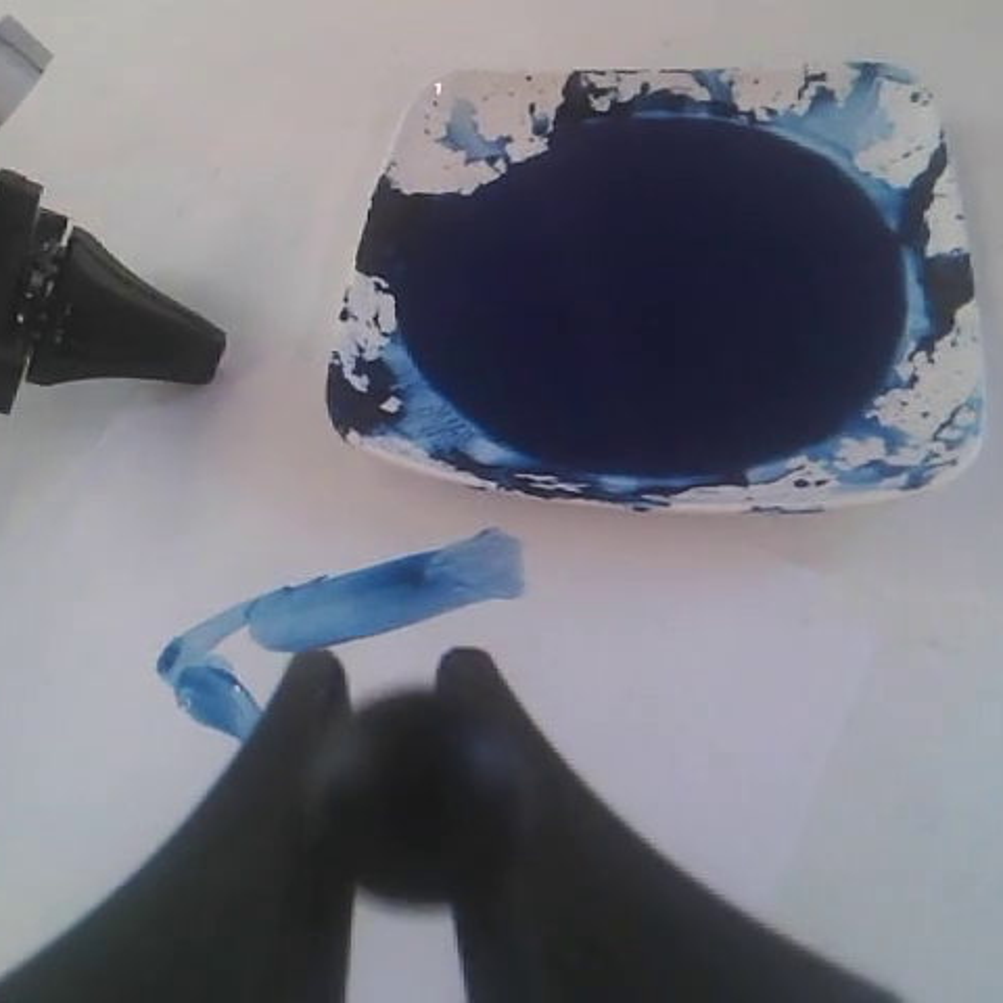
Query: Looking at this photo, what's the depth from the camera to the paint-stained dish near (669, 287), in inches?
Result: 16.7 in.
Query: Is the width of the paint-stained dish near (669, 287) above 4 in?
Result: Yes.
